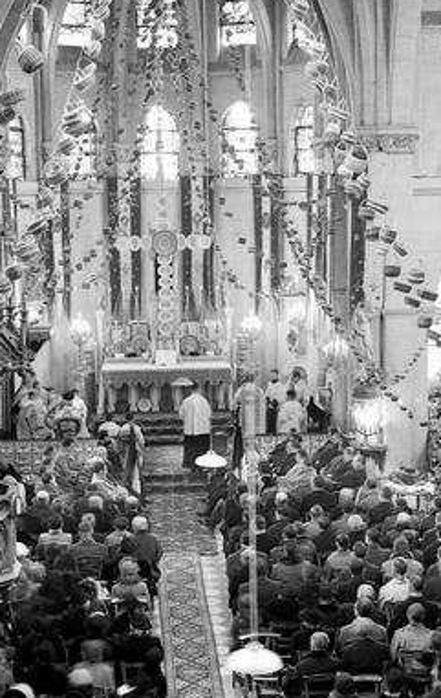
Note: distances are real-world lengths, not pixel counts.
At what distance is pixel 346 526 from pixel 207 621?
1.99m

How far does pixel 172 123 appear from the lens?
34170mm

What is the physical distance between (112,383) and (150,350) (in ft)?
6.97

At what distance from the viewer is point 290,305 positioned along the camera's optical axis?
104 ft

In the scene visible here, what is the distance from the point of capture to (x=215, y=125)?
33.8 m

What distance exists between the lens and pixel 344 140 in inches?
523

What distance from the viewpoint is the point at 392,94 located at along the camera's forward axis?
23446 mm

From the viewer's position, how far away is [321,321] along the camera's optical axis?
28.6 metres

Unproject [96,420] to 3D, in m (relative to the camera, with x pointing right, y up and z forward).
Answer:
(-2.49, -1.43, 27.98)

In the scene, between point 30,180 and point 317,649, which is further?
point 30,180

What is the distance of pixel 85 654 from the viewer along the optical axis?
38.7ft

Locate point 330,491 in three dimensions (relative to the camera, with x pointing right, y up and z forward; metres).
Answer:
(1.48, -1.92, 19.00)

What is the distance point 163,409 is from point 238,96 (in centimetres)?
888

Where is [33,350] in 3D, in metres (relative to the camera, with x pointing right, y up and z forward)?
(-3.36, -0.03, 25.13)

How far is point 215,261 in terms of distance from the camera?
107ft

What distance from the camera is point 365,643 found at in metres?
12.2

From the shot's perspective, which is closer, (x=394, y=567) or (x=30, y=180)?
(x=394, y=567)

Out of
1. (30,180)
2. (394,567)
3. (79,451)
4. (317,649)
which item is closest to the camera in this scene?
(317,649)

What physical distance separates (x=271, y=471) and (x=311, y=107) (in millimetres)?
12827

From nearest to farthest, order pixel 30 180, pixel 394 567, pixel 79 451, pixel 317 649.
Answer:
1. pixel 317 649
2. pixel 394 567
3. pixel 79 451
4. pixel 30 180

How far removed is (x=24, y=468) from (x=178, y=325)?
28.3 feet

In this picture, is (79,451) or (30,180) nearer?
(79,451)

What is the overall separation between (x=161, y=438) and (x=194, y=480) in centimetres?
383
